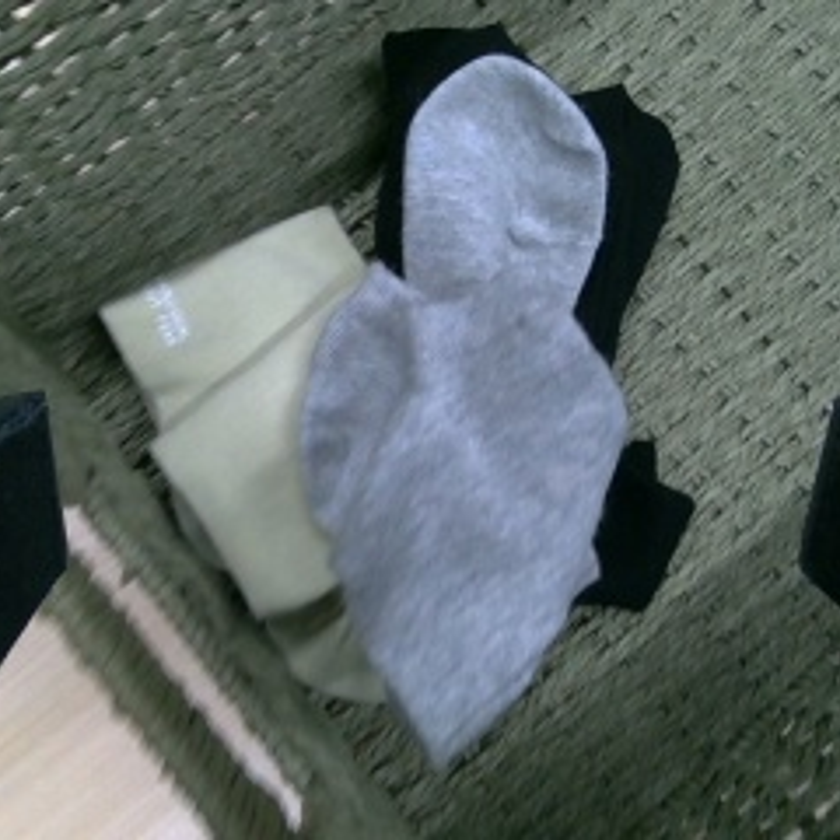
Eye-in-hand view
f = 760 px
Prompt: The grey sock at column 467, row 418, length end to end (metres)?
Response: Looks like 0.156 m.

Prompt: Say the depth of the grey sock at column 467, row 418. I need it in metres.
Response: I'd say 0.163 m.

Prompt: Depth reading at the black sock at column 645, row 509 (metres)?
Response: 0.204 m.

